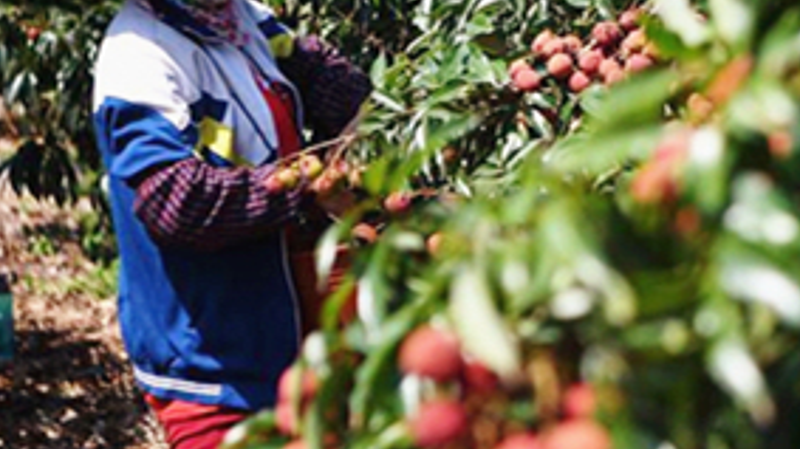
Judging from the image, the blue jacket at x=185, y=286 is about 0.62 metres long.
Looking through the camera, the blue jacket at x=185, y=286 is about 4.26 metres away.
